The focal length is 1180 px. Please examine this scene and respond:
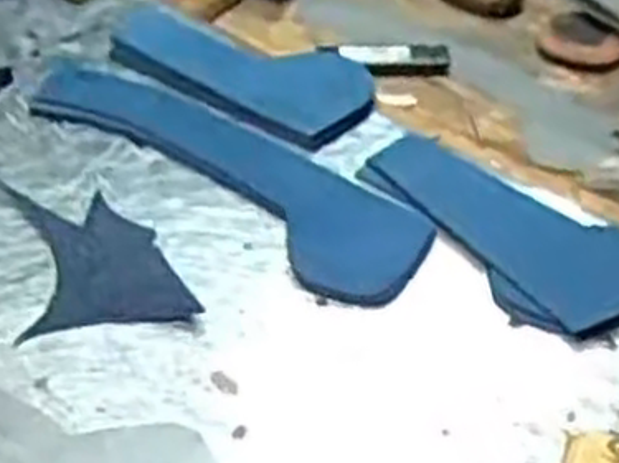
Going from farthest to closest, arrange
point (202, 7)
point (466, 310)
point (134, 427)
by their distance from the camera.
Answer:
point (202, 7) → point (466, 310) → point (134, 427)

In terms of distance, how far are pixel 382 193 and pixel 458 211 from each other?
0.038m

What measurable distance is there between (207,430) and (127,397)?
0.121ft

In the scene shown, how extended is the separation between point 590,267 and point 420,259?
0.078 meters

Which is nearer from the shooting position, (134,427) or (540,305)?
(134,427)

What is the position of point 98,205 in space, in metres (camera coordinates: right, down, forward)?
(-0.103, -0.013, 0.574)

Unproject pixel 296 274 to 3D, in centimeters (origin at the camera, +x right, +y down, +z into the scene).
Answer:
(-0.6, 2.0, 54.4)

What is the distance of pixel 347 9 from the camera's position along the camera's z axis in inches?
29.52

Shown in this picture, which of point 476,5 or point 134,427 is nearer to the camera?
point 134,427

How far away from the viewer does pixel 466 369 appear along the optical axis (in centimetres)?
50.7

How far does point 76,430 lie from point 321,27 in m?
0.357

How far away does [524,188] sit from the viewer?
59.3 cm

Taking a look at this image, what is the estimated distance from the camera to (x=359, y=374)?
50.3cm

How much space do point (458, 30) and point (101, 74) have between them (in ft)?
0.752

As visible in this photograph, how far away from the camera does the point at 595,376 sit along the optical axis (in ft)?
1.658

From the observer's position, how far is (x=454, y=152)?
616 millimetres

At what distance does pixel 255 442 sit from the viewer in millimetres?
473

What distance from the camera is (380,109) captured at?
2.107 feet

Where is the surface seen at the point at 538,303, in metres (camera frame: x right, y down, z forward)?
(0.103, 0.033, 0.534)

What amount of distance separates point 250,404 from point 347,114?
0.198 metres

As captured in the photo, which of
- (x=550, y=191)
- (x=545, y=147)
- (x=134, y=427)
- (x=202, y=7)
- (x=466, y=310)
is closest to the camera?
(x=134, y=427)

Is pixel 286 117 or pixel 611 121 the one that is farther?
pixel 611 121

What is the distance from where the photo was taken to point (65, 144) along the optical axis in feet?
1.993
